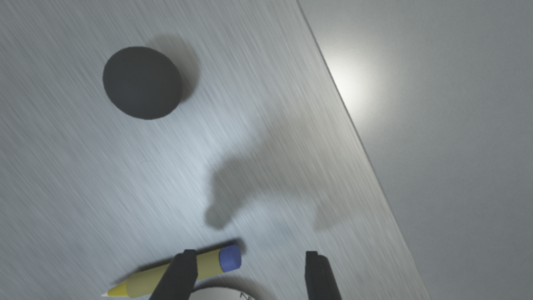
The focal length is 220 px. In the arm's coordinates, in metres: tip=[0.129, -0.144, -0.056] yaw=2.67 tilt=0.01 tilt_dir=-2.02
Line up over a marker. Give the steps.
Marker: pixel (152, 276)
Going straight down, the gripper lands at: (254, 230)
Error right in the picture ≈ -0.077 m
Error up in the picture ≈ -0.030 m
Picture right, in the arm's axes = (cos(yaw), sin(yaw)) = (cos(2.67), sin(2.67)) = (-0.891, 0.454)
Picture up, in the arm's axes = (-sin(yaw), cos(yaw)) = (-0.454, -0.891)
Move = error right × picture right + error up × picture up = -0.077 × (-0.891, 0.454) + (-0.030) × (-0.454, -0.891) = (0.082, -0.008) m
New position = tip + move = (0.129, -0.144) + (0.082, -0.008) = (0.211, -0.152) m
Length of the move = √(0.082² + (-0.008)²) = 0.082 m
Already lined up (within 0.02 m)? 0.082 ≥ 0.02, so no
